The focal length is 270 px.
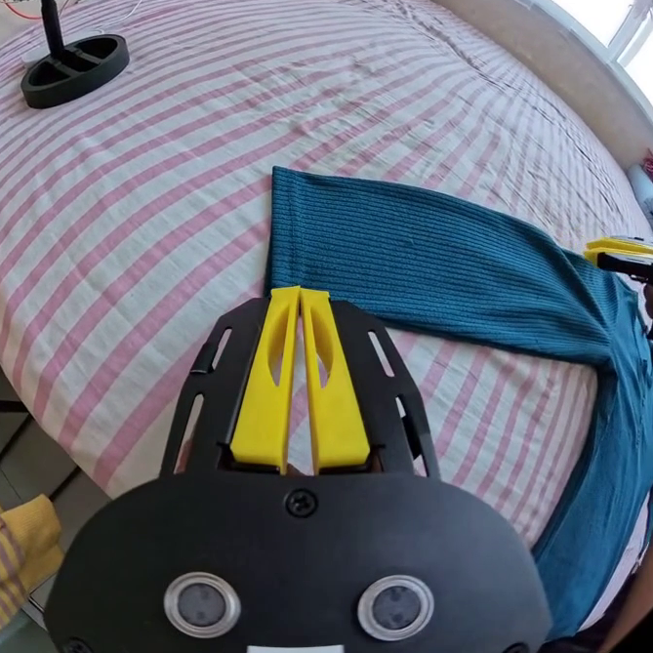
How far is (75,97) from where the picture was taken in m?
0.20

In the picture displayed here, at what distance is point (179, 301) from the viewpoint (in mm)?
207

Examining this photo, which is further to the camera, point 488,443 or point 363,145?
point 363,145

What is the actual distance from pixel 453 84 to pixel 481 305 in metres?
0.62

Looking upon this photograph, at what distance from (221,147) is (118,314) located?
0.23 meters

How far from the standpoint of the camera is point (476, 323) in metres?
0.30

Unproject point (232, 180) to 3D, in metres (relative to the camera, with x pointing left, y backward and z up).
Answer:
(0.100, -0.258, 0.158)

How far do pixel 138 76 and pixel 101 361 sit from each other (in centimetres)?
44.9

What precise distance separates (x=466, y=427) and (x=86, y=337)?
1.225ft

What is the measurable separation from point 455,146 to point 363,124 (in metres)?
0.18

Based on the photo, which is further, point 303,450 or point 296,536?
point 303,450

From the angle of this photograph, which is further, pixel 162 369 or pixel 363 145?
pixel 363 145

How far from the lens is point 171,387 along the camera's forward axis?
19.0cm

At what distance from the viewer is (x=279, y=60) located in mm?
329

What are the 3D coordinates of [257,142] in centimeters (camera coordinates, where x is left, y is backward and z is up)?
(8.2, -28.4, 22.8)

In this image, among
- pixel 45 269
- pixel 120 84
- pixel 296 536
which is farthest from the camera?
pixel 120 84

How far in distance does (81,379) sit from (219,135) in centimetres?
31.1

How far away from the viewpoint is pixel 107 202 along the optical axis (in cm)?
20.1

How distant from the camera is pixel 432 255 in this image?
30.7 centimetres

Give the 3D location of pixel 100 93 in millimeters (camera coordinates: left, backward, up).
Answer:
(343, -223, 352)

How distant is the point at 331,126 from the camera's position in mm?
323

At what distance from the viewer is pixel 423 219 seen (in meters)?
0.31

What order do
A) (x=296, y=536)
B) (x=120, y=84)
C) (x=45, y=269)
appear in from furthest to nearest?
(x=120, y=84)
(x=45, y=269)
(x=296, y=536)
